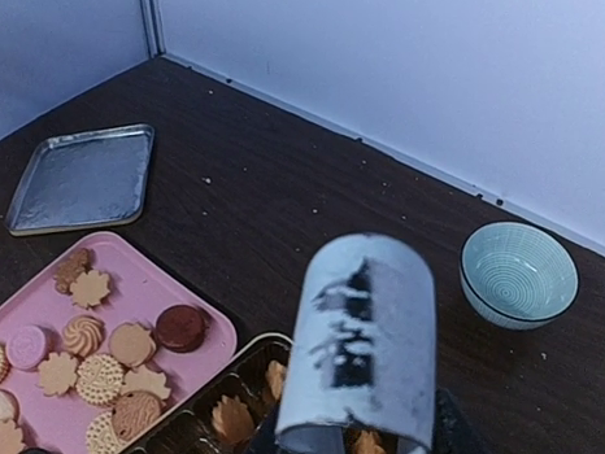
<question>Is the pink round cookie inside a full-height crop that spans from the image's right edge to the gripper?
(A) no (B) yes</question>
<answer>(A)</answer>
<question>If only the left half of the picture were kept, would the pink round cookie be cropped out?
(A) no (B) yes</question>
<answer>(A)</answer>
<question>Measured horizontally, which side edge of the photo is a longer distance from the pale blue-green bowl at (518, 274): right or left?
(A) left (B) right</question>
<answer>(A)</answer>
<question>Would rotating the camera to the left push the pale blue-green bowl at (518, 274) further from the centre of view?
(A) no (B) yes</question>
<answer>(B)</answer>
